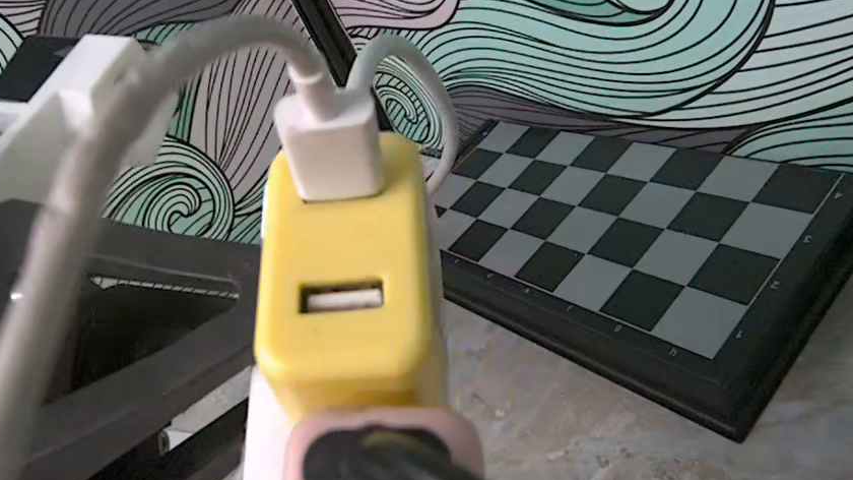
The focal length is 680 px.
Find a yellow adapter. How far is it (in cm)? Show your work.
Location: (347, 292)
Edges: (259, 286), (435, 267)
Span in pixels = √((435 − 259)² + (286 − 267)²) = 177 px
Physical span ≈ 2.6 cm
Distance = focal length × physical span ÷ span in pixels = 680 × 2.6 ÷ 177 = 10.0 cm
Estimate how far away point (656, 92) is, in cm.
54.0
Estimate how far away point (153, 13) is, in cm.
73.0
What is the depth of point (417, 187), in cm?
10.6
